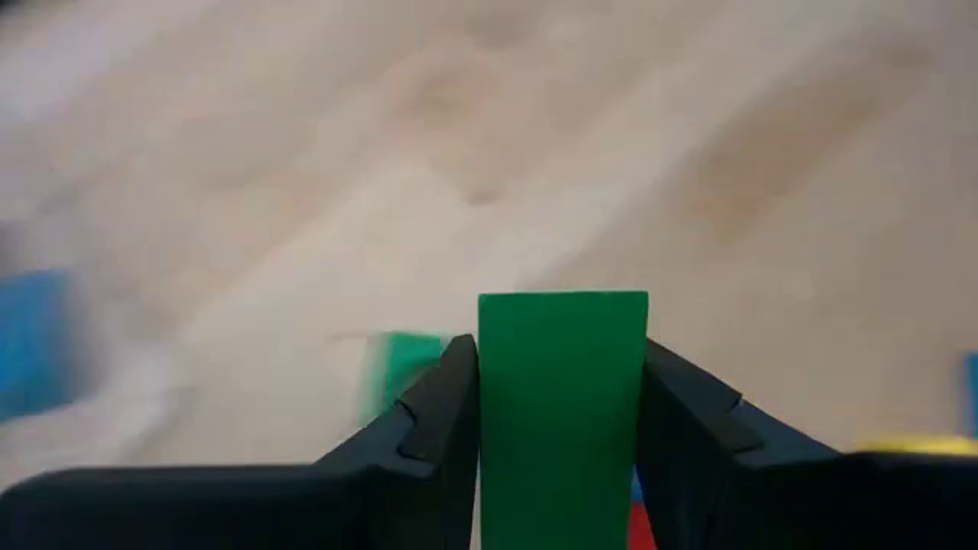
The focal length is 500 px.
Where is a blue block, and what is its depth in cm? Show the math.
Location: (38, 373)
Opposite edges: (38, 272), (38, 413)
Span in pixels = 413 - 272 = 141 px
Actual span ≈ 6.5 cm
Distance = focal length · actual span / span in pixels = 500 · 6.5 / 141 = 23.0 cm
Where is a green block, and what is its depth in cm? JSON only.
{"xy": [561, 338], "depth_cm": 8.8}
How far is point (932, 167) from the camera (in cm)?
26.0
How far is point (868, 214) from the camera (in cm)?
25.3
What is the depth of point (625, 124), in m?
0.259
